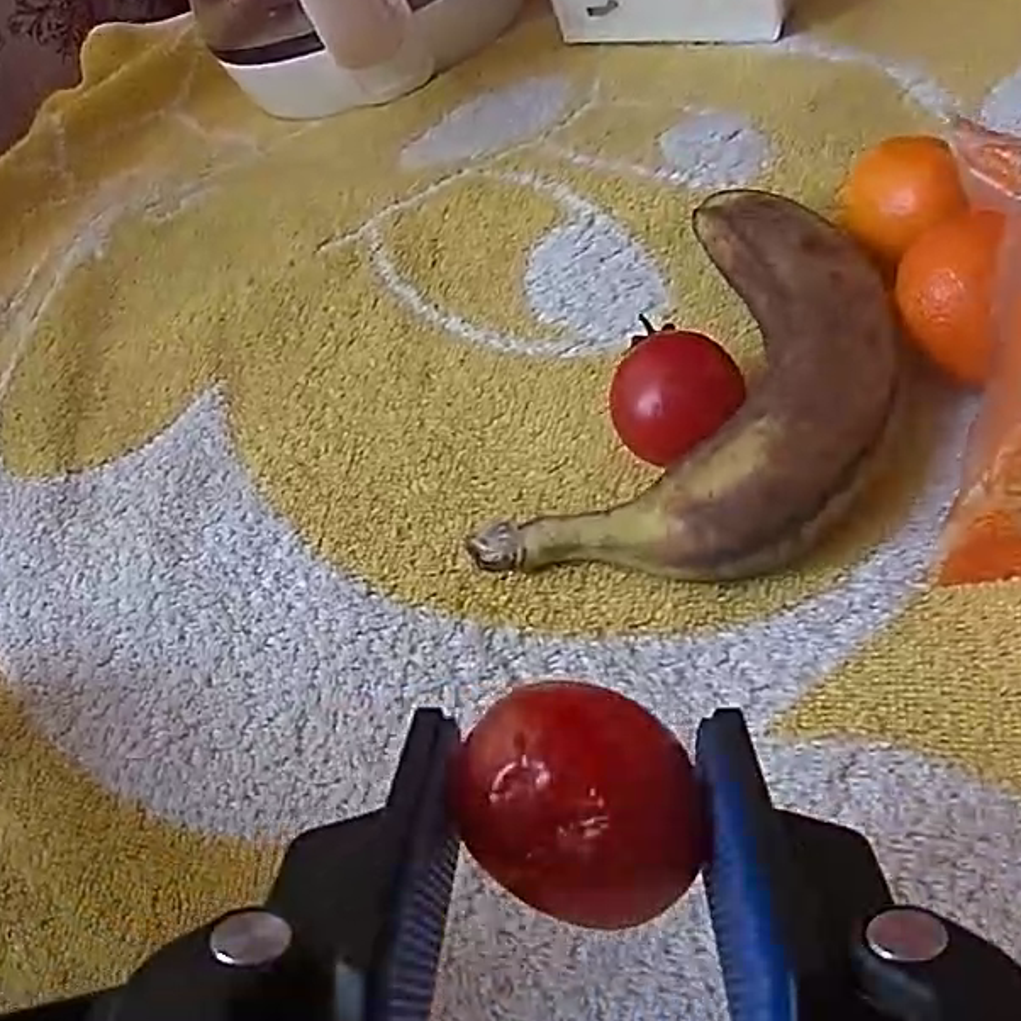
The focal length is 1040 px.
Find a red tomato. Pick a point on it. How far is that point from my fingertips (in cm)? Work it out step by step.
Where the fingertips would meet: pixel (576, 770), depth ≈ 12.9 cm
Red tomato: pixel (575, 797), depth ≈ 10.7 cm
Forward = object depth − fingertip depth = 10.7 − 12.9 = -2.2 cm
Right of the fingertips ≈ 0.0 cm
Down from the fingertips ≈ -0.3 cm
Straight-line distance = √(forward² + right² + down²) = √((-2.2)² + 0.0² + (-0.3)²) = 2.2 cm
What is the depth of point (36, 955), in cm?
18.0
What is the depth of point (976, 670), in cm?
17.5
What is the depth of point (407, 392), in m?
0.271
